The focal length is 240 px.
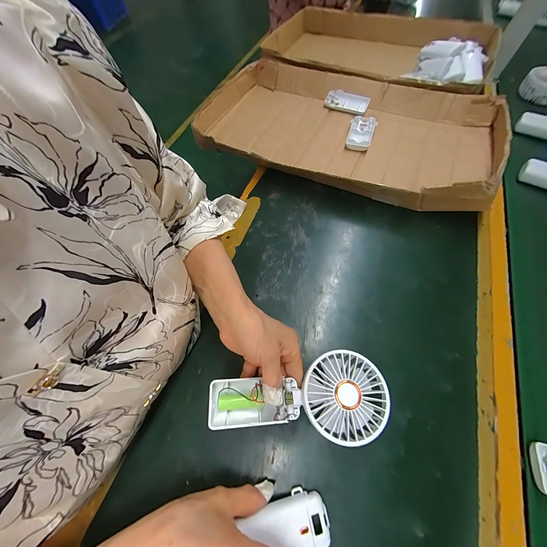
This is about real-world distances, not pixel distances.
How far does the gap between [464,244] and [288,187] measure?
298 mm

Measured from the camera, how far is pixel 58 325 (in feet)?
0.500

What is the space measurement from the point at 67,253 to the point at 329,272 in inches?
11.67

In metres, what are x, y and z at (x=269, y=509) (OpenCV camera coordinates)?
(-0.004, 0.220, 0.226)

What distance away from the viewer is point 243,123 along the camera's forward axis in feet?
1.702

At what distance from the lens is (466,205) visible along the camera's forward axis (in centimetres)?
36.3

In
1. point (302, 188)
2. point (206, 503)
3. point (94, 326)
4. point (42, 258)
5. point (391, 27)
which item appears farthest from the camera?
point (391, 27)

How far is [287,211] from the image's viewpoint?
418 mm

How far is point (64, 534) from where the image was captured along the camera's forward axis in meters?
0.234

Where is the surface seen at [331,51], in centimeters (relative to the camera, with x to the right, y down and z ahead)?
(18.3, -69.6, 76.2)

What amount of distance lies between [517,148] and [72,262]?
802 millimetres

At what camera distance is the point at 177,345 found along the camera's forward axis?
243 millimetres

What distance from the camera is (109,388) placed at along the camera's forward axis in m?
0.191

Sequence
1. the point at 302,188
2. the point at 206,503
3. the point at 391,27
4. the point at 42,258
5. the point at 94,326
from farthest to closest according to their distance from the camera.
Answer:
1. the point at 391,27
2. the point at 302,188
3. the point at 206,503
4. the point at 94,326
5. the point at 42,258

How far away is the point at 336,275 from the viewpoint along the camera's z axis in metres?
0.357

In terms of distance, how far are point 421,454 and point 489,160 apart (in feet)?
1.573

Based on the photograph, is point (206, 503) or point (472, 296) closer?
point (206, 503)

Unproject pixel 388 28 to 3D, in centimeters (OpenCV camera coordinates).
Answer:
(30.7, -65.4, 64.7)

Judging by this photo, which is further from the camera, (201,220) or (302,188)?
(302,188)

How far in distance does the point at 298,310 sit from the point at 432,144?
44.2 centimetres

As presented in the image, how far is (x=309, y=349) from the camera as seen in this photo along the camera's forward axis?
0.307 m

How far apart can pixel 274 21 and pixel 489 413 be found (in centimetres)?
128.7

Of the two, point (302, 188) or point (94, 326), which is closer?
point (94, 326)
